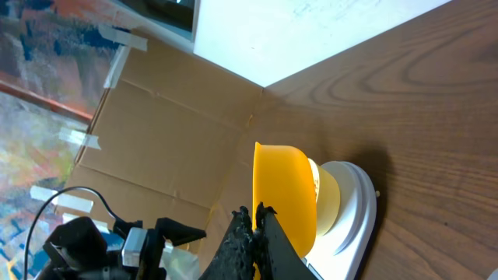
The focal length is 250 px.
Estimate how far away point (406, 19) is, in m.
0.41
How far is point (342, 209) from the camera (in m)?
0.33
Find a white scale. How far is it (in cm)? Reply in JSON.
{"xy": [334, 257], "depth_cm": 33.1}
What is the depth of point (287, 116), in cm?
75.1
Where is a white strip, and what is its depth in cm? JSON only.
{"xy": [118, 36], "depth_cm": 101.1}
